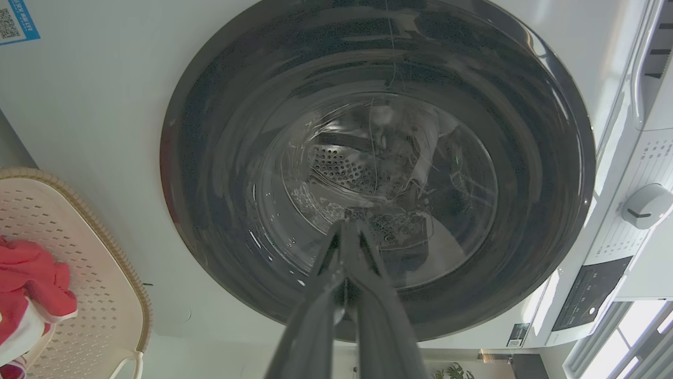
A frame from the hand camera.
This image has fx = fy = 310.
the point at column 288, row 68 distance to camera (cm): 31
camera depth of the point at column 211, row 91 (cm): 32
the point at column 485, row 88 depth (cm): 29
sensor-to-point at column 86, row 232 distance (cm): 37
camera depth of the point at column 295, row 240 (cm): 45
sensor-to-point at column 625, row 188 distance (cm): 36
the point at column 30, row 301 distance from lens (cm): 36
